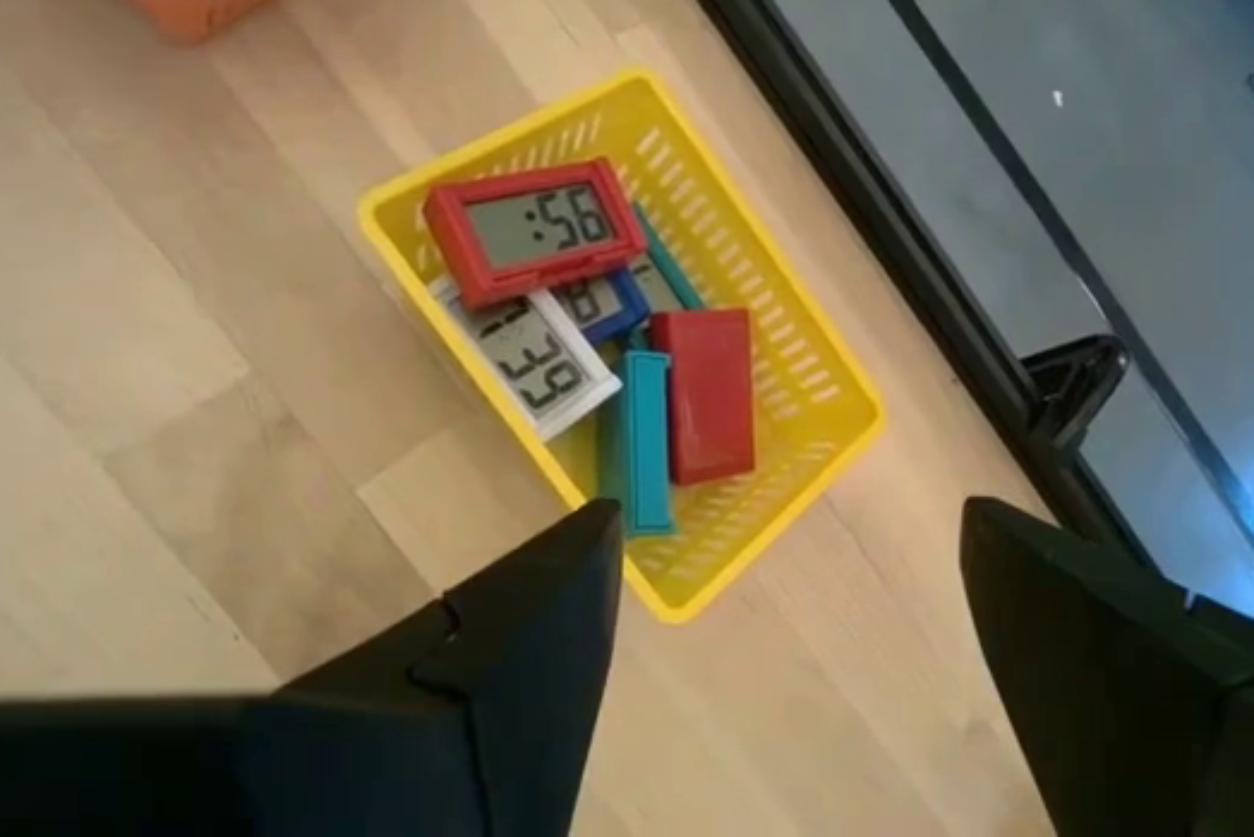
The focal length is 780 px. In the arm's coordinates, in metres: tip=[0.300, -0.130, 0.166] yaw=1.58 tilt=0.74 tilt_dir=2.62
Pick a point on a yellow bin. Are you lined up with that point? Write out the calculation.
Yellow bin: pixel (818, 418)
Spot straight below the gripper: (536, 575)
Offset right in the image ≈ 0.096 m
Offset up in the image ≈ 0.060 m
Image right, in the arm's axes = (cos(yaw), sin(yaw)) = (cos(1.58), sin(1.58)) = (-0.009, 1.000)
Image up, in the arm's axes = (-sin(yaw), cos(yaw)) = (-1.000, -0.009)
Move = offset right × image right + offset up × image up = 0.096 × (-0.009, 1.000) + 0.060 × (-1.000, -0.009) = (-0.061, 0.095) m
New position = tip + move = (0.300, -0.130) + (-0.061, 0.095) = (0.239, -0.035) m
Length of the move = √((-0.061)² + 0.095²) = 0.113 m
Lined up (within 0.02 m)? 0.113 ≥ 0.02, so no
